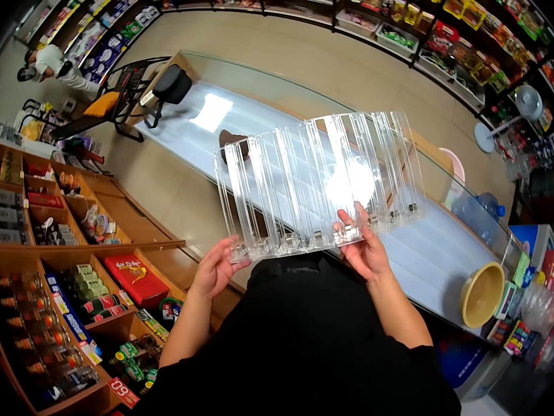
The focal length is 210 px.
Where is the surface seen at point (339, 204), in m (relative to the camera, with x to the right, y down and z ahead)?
(0.135, -0.007, 0.446)

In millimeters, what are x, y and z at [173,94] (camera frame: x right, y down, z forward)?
(-403, -436, 666)

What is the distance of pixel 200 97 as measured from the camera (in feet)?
3.09

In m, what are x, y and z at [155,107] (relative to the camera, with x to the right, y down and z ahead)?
(-0.522, -0.426, 0.726)

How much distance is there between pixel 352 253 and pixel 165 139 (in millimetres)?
857

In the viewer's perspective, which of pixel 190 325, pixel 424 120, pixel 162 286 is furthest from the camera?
pixel 424 120

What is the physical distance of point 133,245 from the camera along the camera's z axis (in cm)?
108.7

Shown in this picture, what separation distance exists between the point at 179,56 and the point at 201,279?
106.4 centimetres

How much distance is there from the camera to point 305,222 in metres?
0.46

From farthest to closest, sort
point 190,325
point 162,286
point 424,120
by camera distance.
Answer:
point 424,120, point 162,286, point 190,325

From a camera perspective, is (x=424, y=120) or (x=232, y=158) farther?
(x=424, y=120)

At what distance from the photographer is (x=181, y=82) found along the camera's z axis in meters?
0.67

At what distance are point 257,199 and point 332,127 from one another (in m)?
0.23

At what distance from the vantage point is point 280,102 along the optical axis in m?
0.90

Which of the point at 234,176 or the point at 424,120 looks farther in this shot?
the point at 424,120

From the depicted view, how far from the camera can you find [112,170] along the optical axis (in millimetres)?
1922

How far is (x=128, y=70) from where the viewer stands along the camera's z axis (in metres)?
1.40

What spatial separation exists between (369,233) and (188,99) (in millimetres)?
1052

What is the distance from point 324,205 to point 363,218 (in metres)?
0.09

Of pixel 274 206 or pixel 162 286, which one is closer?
pixel 274 206

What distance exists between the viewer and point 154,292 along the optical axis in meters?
0.90

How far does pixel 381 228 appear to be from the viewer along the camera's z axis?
1.396 feet

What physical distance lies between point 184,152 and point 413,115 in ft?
6.35
